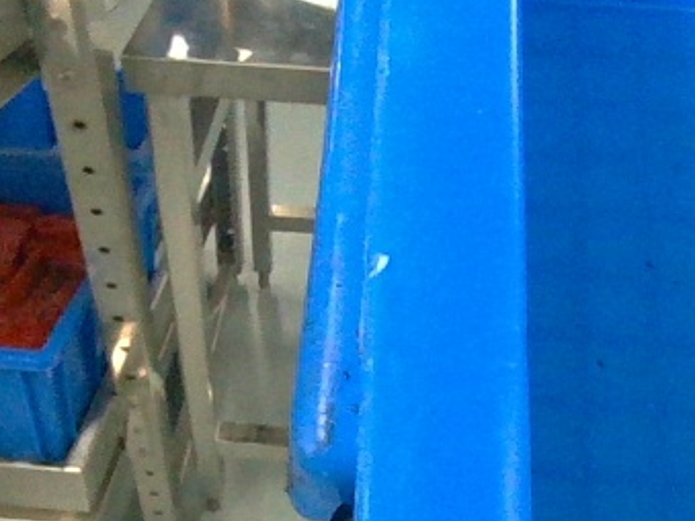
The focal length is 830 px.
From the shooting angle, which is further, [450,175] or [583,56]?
[583,56]

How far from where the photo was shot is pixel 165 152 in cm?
92.3

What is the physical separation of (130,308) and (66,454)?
0.617 ft

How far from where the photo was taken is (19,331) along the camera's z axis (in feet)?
3.411

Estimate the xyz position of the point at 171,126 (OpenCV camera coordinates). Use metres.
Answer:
(-0.188, -0.142, 0.905)

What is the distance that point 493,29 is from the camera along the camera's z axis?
0.090m

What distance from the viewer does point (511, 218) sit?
0.080m

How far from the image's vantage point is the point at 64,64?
764 millimetres

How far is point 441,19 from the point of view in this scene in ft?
0.297

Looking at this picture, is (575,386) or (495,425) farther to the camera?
(575,386)

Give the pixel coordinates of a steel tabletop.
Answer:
[232,13]

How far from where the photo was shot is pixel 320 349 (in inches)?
3.16

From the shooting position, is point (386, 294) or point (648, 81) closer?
point (386, 294)

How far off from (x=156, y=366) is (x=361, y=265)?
0.973 m

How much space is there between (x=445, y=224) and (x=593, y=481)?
17.4 centimetres

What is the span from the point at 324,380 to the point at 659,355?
0.195 metres

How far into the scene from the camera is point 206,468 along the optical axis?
1192 millimetres

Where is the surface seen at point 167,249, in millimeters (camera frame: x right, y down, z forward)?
(-212, -12, 981)
